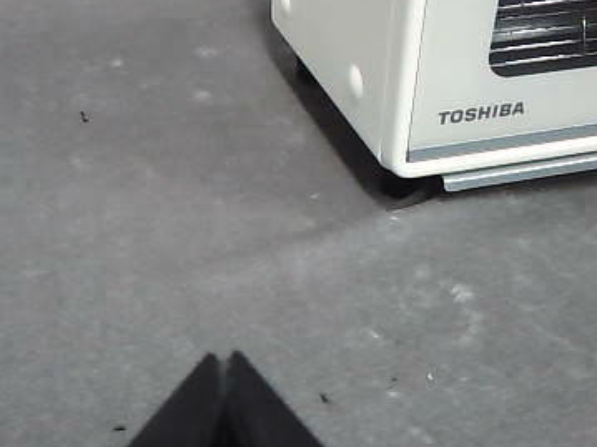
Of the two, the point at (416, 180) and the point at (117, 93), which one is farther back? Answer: point at (117, 93)
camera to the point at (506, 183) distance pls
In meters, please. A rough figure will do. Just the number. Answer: 0.40
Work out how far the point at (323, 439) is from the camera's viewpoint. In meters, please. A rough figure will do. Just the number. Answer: 0.26
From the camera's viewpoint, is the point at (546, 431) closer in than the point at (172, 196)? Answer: yes
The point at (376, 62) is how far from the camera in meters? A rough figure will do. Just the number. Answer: 0.34
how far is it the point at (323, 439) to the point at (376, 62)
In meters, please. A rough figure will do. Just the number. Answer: 0.17
